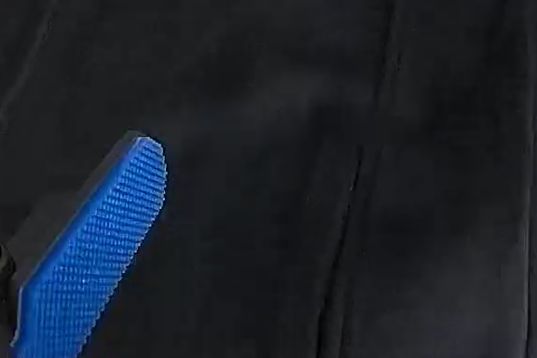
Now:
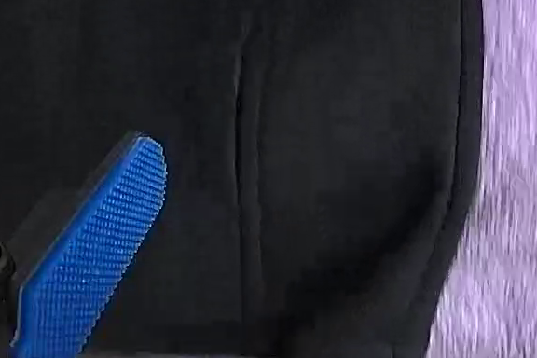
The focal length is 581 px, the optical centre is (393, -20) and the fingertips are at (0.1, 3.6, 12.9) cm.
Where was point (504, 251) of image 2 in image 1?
out of view
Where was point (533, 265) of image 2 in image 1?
out of view
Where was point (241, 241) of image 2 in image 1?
out of view
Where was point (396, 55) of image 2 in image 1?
[465, 322]
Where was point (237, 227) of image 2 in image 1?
out of view
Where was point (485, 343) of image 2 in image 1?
out of view
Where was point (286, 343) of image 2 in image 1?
out of view
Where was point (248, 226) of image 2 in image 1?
out of view
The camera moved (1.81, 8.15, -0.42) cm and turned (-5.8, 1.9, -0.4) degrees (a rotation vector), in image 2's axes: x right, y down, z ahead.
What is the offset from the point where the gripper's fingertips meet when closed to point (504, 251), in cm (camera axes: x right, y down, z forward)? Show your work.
Same point in image 1: out of view, so can't triangulate
Depth ≈ 17.4 cm
Right of the camera ≈ 3.7 cm
Down from the camera ≈ 8.9 cm
Offset = (right, down, depth) - fingertips = (3.7, 8.9, 17.4) - (0.1, 3.6, 12.9) = (3.6, 5.3, 4.5) cm
Would closing now pinch that exact spot? no
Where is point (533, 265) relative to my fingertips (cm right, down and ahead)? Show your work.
Same point in image 1: out of view, so can't triangulate
Depth ≈ 17.1 cm
Right of the camera ≈ 4.6 cm
Down from the camera ≈ 9.4 cm
Offset = (right, down, depth) - fingertips = (4.6, 9.4, 17.1) - (0.1, 3.6, 12.9) = (4.5, 5.8, 4.2) cm
Would closing now pinch that exact spot? no
